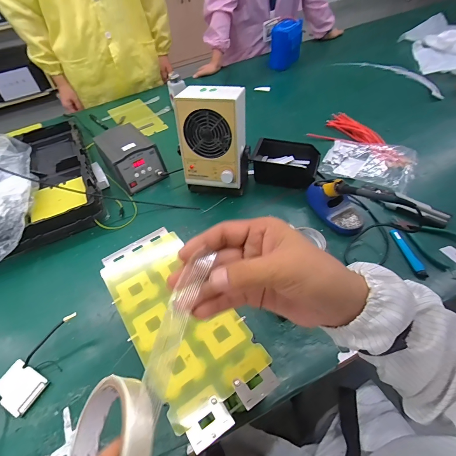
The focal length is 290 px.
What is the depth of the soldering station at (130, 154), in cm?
85.0
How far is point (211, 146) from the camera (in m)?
0.652
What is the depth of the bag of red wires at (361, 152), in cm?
86.4
